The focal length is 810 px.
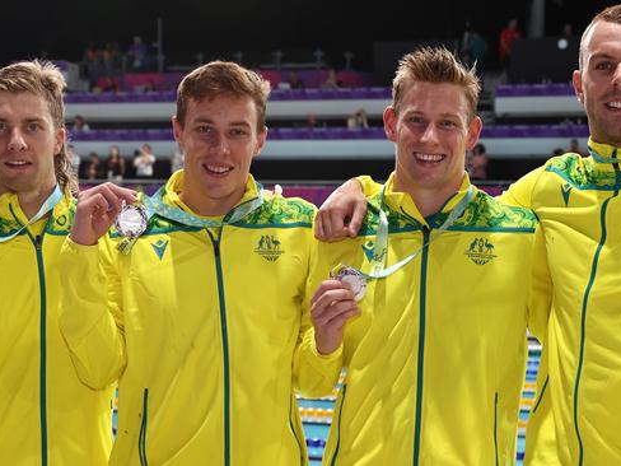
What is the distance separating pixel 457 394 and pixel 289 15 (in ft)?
66.7

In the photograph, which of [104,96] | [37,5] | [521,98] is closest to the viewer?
[521,98]

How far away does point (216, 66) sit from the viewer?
2.37 m

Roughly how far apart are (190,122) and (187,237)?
0.33 metres

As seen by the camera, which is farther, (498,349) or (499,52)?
(499,52)

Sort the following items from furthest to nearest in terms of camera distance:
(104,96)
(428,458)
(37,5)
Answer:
(37,5)
(104,96)
(428,458)

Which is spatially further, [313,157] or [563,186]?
[313,157]

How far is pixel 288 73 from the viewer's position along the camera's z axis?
65.2 feet

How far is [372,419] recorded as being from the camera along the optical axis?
2.20 metres

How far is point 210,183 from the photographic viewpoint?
92.2 inches

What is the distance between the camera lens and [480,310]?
223 centimetres

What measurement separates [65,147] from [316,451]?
3135 millimetres

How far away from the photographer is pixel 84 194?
7.30 feet

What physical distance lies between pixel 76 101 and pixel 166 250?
17.7 meters

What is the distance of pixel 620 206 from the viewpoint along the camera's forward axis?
2252 mm

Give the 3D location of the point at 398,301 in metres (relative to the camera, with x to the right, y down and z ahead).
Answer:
(0.25, 0.19, 2.26)

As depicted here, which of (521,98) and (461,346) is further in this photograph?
(521,98)

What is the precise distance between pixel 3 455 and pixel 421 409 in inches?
47.7

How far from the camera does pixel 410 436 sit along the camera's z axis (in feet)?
7.10

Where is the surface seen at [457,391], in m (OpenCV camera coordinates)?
(0.40, 0.43, 2.19)

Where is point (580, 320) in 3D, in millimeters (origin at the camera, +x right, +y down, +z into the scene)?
(752, 243, 2221)

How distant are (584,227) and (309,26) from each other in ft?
65.2

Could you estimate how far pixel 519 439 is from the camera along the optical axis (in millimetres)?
5373
